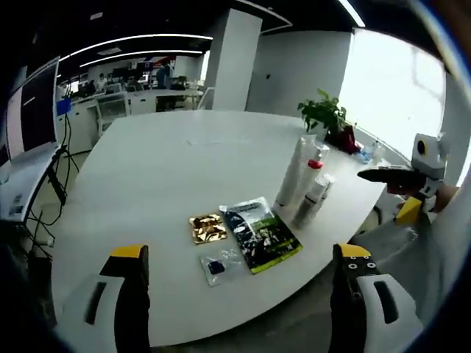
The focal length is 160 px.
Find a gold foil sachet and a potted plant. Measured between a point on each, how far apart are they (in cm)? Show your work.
Gold foil sachet: at (208, 227), depth ≈ 28.2 cm
Potted plant: at (324, 112), depth ≈ 84.0 cm
Gap in the image plane ≈ 80.3 cm
Depth gap = 84.0 - 28.2 = 55.8 cm
Straight-line distance = sqrt(gap in the image plane^2 + depth gap^2) = sqrt(80.3^2 + 55.8^2) = 97.8 cm
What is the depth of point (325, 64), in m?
1.842
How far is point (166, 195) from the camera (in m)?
0.330
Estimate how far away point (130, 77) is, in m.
2.989
